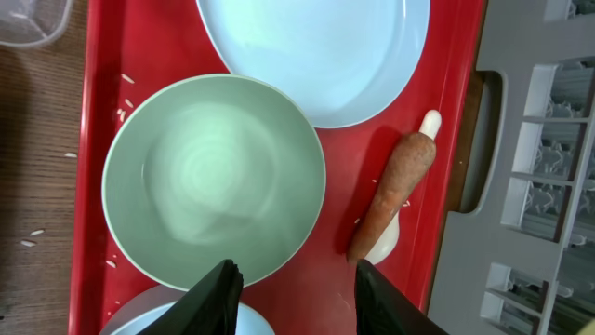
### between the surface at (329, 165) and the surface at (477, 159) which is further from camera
surface at (477, 159)

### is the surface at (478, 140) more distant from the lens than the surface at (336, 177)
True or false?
true

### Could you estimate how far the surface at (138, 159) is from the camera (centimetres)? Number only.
16.9

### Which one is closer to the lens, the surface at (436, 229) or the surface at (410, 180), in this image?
surface at (410, 180)

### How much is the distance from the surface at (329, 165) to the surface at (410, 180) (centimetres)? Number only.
6.9

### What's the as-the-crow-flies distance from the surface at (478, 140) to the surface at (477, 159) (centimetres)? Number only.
2.0

